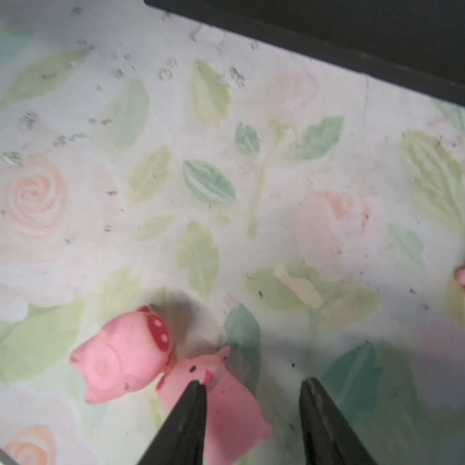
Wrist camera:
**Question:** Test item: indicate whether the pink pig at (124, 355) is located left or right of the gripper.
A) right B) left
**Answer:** B)

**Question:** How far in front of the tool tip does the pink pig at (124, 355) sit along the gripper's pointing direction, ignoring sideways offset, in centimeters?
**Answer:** 1.6 centimeters

